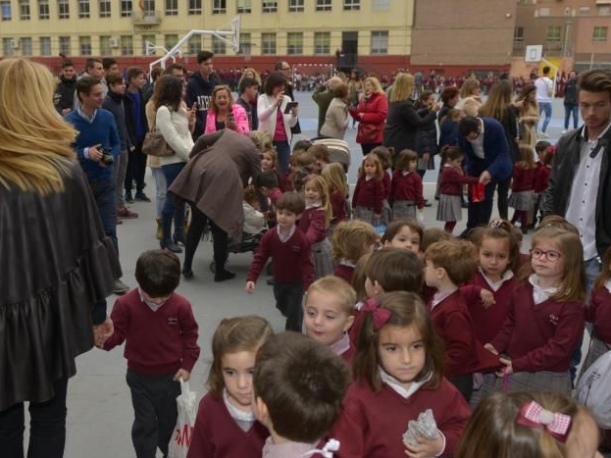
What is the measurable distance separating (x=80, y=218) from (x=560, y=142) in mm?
3079

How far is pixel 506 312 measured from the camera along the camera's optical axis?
3.44 m

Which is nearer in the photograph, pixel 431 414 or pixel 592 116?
pixel 431 414

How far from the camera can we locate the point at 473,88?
769 cm

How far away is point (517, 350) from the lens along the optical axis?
3.28m

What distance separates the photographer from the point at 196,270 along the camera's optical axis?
6.12 m

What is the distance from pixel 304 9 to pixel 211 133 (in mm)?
38511

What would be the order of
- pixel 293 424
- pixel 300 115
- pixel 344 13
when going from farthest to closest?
pixel 344 13
pixel 300 115
pixel 293 424

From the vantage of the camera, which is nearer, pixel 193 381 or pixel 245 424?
pixel 245 424

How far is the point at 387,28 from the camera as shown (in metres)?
41.2

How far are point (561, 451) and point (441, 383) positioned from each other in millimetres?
629

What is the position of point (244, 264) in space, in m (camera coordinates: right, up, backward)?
(-0.62, -0.35, -6.36)

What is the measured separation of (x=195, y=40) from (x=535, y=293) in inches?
1729

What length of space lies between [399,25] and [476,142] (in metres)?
36.8

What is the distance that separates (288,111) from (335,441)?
6585 mm

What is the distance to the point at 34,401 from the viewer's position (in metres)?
2.27

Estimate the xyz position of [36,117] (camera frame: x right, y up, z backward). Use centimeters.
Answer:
(-95, 40, -216)

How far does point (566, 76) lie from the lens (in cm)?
3778

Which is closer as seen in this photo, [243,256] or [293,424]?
[293,424]

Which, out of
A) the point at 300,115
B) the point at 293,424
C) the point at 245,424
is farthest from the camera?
the point at 300,115

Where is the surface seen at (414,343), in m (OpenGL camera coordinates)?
(0.37, -0.39, -2.23)

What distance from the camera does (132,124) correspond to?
313 inches

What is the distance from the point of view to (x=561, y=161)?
408 centimetres
